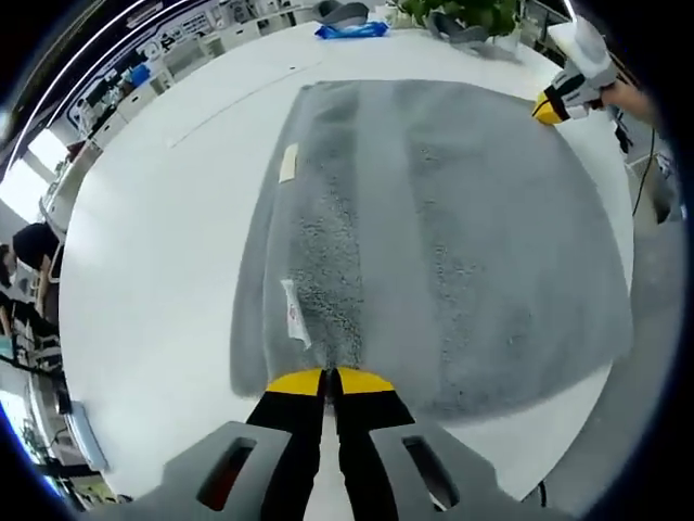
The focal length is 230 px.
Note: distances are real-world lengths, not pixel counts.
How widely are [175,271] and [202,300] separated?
1.80 inches

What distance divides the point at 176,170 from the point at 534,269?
1.190 ft

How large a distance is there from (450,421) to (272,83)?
0.44 meters

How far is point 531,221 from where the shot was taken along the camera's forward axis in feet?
0.38

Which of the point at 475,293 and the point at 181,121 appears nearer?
the point at 475,293

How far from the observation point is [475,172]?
13.8 centimetres

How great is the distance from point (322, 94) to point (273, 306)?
237 mm

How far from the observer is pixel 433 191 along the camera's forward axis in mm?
140

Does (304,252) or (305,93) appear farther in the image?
(305,93)

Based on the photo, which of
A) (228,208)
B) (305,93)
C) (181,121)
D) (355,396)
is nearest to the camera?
(355,396)

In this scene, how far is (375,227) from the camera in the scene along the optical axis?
0.14 meters

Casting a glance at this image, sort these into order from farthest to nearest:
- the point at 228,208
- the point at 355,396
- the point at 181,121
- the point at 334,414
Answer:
the point at 181,121, the point at 228,208, the point at 334,414, the point at 355,396

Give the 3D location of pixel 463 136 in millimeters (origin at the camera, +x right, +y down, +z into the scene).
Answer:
(104, -108, 151)

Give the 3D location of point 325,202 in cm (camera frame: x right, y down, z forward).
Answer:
(-0.9, -4.2, 15.1)

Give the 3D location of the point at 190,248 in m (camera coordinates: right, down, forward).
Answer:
(-0.127, -0.014, 0.166)

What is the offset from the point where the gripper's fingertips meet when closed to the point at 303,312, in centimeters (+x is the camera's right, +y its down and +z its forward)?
(-1.8, -2.3, 0.4)

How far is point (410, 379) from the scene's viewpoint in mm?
105

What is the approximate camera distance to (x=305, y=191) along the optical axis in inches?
6.22

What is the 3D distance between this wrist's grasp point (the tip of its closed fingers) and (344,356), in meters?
0.01

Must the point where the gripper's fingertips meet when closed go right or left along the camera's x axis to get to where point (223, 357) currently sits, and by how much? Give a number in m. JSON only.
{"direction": "left", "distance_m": 0.075}

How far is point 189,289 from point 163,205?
0.404ft

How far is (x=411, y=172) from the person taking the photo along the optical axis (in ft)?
0.48

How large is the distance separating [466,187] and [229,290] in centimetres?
18.0

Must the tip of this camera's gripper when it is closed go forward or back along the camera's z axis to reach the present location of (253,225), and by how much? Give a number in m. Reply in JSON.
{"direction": "forward", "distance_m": 0.039}

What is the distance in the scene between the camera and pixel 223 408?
11.8 cm

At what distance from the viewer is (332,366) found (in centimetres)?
11.5

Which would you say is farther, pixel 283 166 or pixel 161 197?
pixel 161 197
